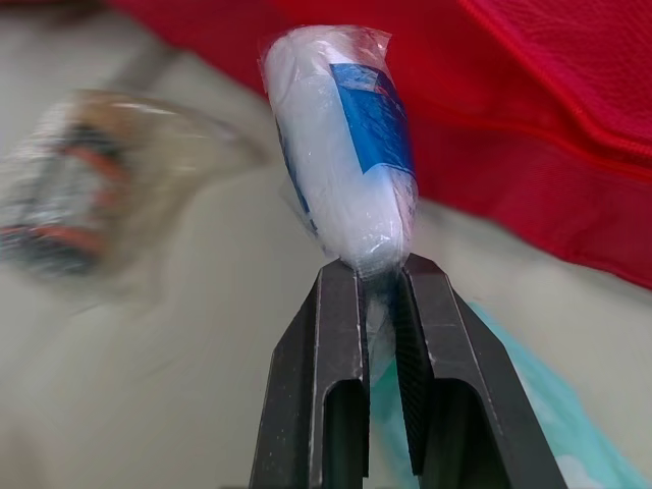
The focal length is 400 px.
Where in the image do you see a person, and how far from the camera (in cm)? Not in frame.
